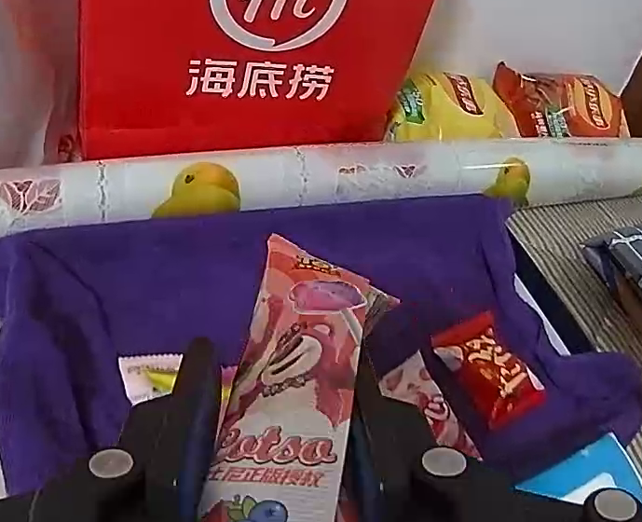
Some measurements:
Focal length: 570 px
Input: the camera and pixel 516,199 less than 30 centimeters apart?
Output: no
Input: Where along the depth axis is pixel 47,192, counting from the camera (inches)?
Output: 11.2 inches or so.
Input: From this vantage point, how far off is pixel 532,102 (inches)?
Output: I'd estimate 21.5 inches.
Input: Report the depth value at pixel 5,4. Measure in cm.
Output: Depth: 25.6 centimeters.
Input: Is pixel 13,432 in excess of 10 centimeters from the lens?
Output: yes
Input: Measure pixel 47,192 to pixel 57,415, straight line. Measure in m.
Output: 0.123 meters
